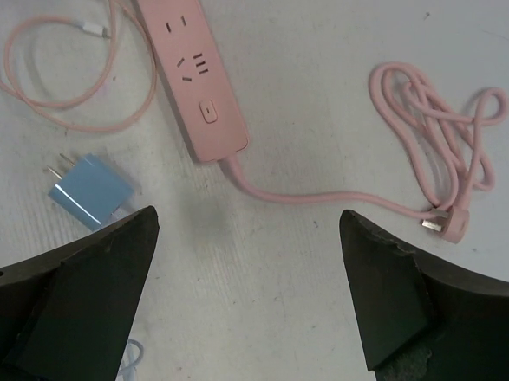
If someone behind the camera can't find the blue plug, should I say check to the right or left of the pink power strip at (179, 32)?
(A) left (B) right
A
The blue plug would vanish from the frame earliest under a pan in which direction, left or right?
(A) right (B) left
A
